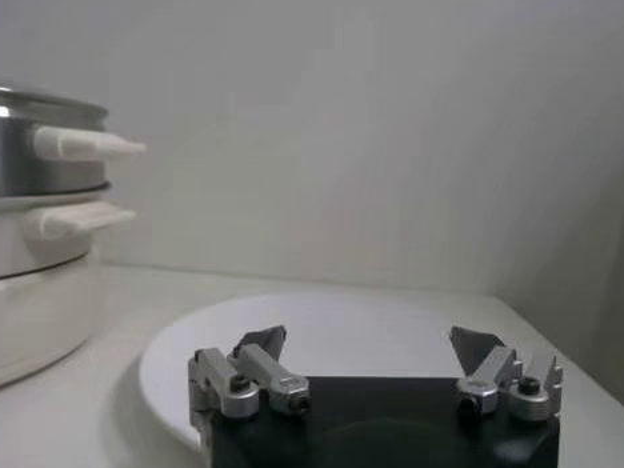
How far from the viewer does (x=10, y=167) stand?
0.316m

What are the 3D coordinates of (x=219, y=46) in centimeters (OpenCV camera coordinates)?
(-12.8, -26.2, 61.9)

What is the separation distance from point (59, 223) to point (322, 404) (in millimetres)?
274

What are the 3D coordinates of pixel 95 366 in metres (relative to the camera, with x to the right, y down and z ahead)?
(-0.188, 0.115, 0.396)

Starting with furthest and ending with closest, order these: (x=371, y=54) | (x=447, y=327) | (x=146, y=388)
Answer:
(x=371, y=54) → (x=447, y=327) → (x=146, y=388)

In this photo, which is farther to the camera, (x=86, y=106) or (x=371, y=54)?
(x=371, y=54)

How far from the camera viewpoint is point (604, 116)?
608mm

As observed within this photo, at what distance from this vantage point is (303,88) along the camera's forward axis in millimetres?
622

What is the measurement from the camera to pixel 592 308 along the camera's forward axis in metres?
0.672

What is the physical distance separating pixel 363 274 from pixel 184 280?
263 millimetres

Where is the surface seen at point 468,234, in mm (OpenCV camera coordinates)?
(242, 0, 655)

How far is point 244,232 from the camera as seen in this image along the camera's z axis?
67.0 centimetres

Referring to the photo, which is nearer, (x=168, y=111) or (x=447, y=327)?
(x=447, y=327)

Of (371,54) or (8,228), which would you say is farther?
(371,54)

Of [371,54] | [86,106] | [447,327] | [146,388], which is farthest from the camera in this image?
[371,54]

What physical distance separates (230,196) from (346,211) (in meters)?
0.173

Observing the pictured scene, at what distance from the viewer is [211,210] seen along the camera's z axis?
66.5cm

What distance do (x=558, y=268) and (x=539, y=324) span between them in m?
0.097

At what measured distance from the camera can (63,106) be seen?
34.4 centimetres

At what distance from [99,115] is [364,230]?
390 millimetres

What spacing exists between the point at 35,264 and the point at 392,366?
31.4 cm

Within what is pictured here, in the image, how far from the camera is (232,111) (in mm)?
635

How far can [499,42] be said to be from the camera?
1.949ft
